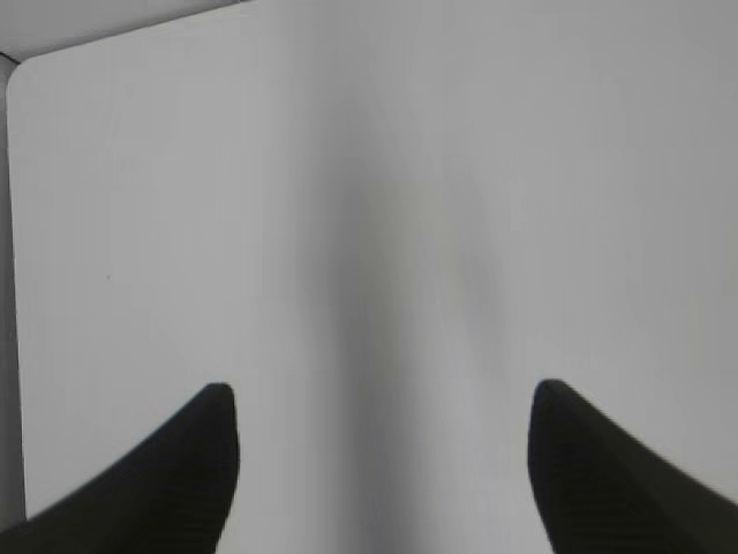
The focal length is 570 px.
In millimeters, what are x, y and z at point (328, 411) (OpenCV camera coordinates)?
(-29, 107, 396)

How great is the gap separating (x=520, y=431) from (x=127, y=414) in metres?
0.283

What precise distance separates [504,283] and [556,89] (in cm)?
13.7

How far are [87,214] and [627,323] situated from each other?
404mm

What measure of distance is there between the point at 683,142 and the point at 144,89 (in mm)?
394

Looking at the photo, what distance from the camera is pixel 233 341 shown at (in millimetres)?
415

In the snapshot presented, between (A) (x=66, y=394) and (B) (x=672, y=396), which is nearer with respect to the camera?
(B) (x=672, y=396)

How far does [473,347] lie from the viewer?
1.250ft

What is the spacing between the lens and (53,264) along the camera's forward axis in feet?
1.481

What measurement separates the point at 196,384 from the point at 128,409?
2.23 inches

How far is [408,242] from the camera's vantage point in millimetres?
398

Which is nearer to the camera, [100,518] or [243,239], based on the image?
[100,518]

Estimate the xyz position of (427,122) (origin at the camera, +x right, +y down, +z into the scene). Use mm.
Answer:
(41, -96, 404)

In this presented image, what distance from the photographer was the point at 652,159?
1.225ft

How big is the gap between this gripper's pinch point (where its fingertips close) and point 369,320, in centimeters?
27.7

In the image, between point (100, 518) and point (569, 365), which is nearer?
point (100, 518)

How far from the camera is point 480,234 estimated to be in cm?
38.8

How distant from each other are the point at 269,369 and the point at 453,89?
239 mm

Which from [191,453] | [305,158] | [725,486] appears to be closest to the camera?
[191,453]

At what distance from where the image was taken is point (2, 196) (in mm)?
471

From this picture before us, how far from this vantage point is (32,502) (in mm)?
433

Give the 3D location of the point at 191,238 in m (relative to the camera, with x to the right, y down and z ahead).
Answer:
(-0.134, -0.015, 0.431)

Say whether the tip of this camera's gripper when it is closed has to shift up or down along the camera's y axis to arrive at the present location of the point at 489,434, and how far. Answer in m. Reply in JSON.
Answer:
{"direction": "down", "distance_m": 0.084}

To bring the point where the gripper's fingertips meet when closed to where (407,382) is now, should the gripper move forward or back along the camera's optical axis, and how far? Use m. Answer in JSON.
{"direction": "forward", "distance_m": 0.267}

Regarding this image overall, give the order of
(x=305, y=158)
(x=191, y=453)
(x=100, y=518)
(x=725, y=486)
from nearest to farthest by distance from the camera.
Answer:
(x=100, y=518) < (x=191, y=453) < (x=725, y=486) < (x=305, y=158)

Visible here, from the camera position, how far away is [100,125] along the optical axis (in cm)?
45.7

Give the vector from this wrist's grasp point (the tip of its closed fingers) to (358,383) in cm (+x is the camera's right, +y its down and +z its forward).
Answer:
(-1.0, 5.5, 27.3)
